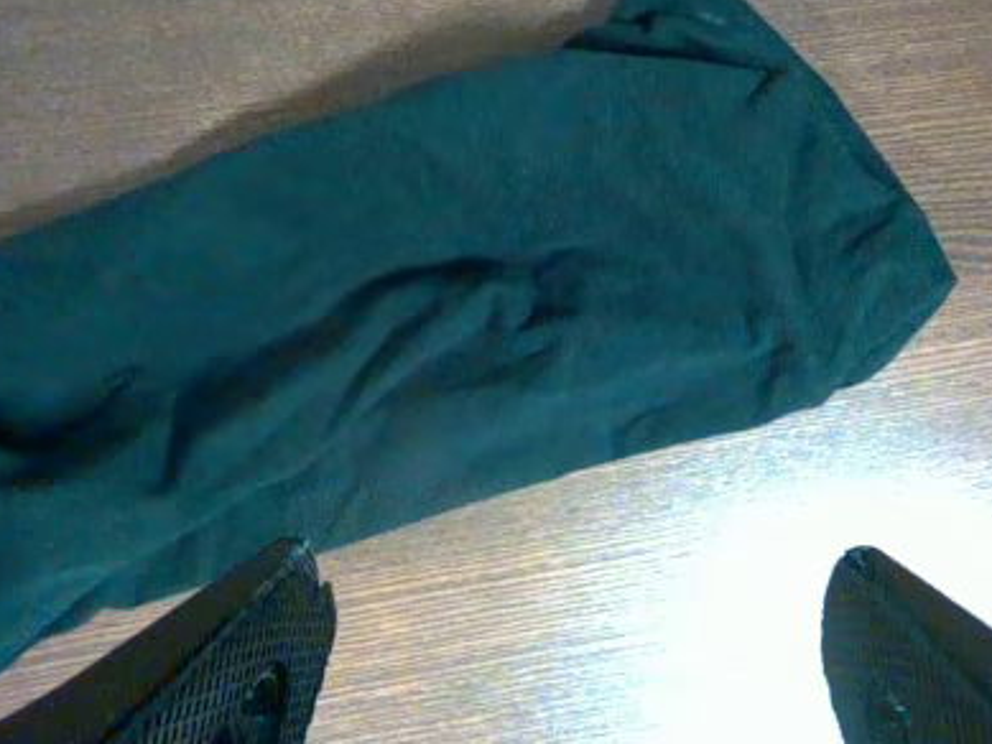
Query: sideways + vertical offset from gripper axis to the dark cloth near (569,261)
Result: 4 mm to the left, then 40 mm down
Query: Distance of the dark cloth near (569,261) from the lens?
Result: about 285 mm
